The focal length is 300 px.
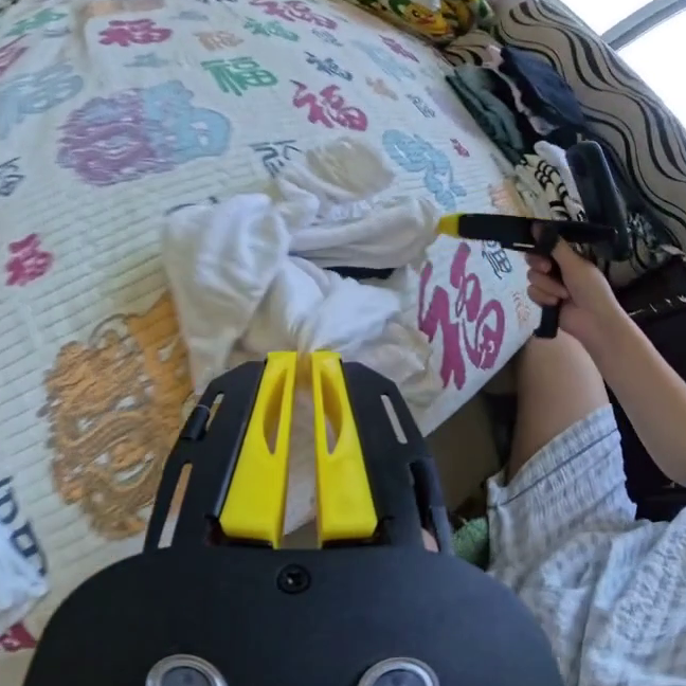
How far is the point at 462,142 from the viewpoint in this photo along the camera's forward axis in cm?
56.2

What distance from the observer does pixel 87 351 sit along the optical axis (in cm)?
19.3

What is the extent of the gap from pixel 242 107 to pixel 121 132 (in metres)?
0.16

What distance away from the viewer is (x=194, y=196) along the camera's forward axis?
259mm

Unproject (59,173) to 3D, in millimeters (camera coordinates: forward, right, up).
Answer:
(188, -291, 186)

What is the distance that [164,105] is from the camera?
259mm

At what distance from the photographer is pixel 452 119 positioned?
58.8 cm

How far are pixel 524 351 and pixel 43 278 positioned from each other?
73.8 centimetres

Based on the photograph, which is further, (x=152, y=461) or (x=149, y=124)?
(x=149, y=124)

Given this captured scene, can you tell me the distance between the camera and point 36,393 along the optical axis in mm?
162

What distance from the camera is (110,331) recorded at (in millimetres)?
205

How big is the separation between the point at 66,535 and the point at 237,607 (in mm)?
241

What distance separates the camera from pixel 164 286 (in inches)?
9.09

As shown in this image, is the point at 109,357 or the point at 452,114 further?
the point at 452,114

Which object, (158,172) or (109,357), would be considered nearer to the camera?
(109,357)

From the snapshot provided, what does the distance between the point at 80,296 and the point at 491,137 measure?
38.90 inches

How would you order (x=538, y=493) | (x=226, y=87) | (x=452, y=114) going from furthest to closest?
(x=452, y=114), (x=538, y=493), (x=226, y=87)

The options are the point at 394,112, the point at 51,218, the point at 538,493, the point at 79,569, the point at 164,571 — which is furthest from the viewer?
the point at 394,112

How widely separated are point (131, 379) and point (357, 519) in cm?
22.8

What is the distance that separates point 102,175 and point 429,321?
1.355ft

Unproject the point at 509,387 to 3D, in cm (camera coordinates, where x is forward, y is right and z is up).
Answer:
(60.1, 36.8, -9.6)

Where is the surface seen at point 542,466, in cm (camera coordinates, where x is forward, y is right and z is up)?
(38.8, 31.7, -18.6)

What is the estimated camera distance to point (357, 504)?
6.6cm
